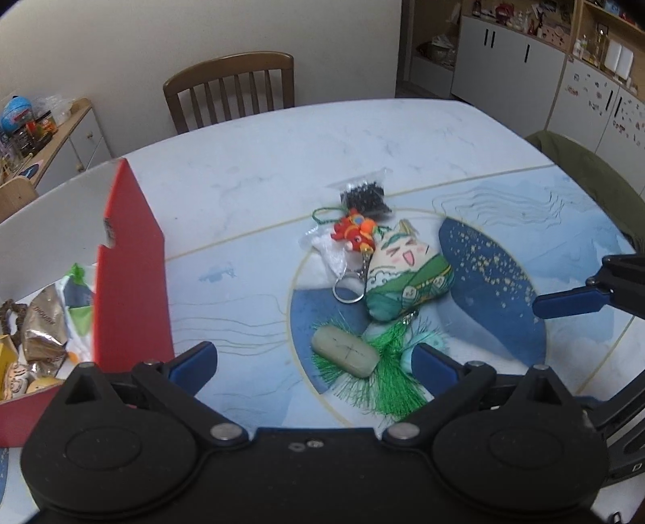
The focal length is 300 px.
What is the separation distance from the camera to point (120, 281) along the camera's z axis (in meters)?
0.163

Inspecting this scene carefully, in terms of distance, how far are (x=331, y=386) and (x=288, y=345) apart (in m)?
0.046

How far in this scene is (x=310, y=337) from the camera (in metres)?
0.231

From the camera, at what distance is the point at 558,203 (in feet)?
1.105

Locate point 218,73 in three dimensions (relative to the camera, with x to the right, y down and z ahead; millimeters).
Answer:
(-327, -673, 803)

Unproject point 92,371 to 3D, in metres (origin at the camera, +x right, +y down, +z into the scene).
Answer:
(-0.077, 0.033, 0.078)

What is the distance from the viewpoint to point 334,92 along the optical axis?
3.644ft

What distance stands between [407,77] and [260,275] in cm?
316.0

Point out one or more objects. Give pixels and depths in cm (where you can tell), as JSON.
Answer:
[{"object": "red box", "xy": [129, 282], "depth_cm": 17.7}, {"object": "bright green tassel", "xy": [383, 383], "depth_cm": 20.5}, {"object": "pale green stone block", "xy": [346, 355], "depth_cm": 20.5}, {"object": "light blue stone", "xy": [407, 357]}, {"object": "table", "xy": [262, 169], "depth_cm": 37.0}, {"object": "key ring", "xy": [349, 288]}]

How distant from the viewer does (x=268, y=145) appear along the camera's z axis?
41.1 centimetres

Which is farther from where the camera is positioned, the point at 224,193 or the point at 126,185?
the point at 224,193

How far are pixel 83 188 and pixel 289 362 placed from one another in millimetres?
254

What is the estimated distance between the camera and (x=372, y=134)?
42.7 cm

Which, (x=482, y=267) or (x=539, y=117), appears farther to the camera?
(x=539, y=117)

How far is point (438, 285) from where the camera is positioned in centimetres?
22.6

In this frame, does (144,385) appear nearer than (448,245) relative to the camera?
Yes

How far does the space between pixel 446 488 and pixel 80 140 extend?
106.5 cm

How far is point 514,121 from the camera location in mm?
1632
